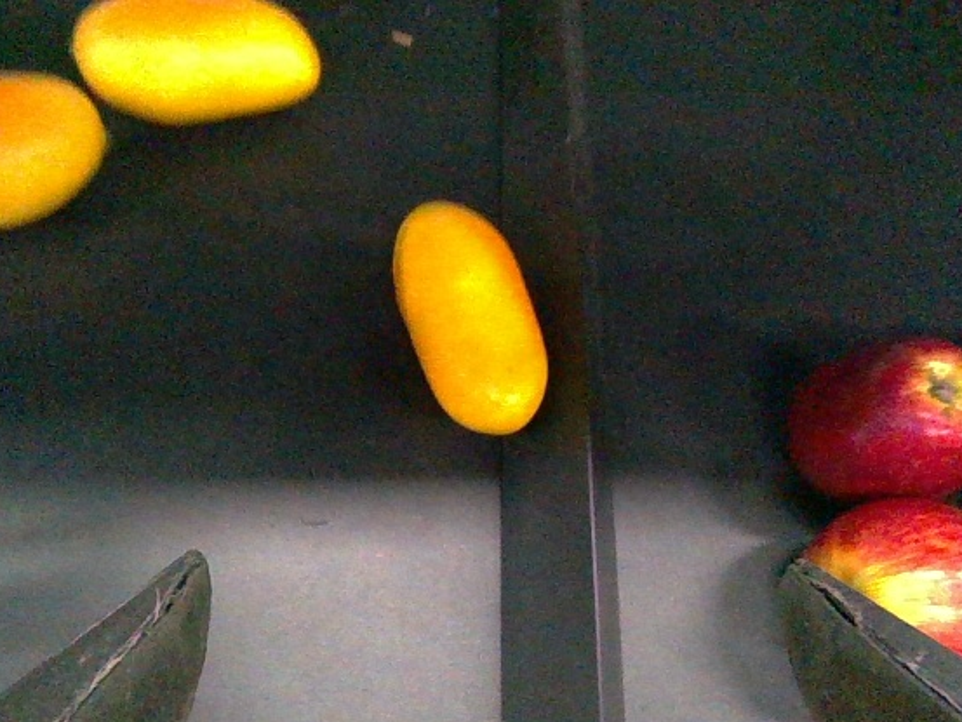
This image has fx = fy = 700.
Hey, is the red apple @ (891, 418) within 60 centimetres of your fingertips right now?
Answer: yes
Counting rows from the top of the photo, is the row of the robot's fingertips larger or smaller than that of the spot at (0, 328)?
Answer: larger
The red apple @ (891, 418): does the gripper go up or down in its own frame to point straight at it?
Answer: down
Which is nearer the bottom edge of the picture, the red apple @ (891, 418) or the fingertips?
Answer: the fingertips
